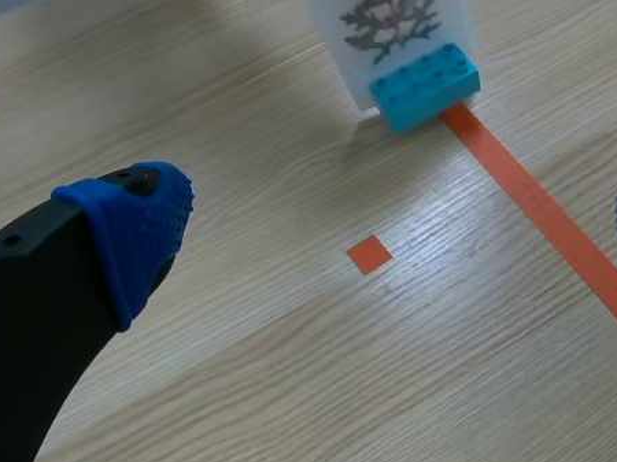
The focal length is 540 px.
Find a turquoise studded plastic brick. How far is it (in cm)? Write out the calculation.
Position in the image: (435, 82)
Edges: (381, 110), (471, 63)
Size in pixels = sqrt((471 - 381)^2 + (110 - 63)^2) = 102 px
Real size ≈ 6.5 cm
Distance from the camera = focal length * real size / size in pixels = 540 * 6.5 / 102 = 34.4 cm
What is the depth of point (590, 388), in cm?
26.6
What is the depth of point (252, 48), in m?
0.43
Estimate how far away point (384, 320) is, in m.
0.30
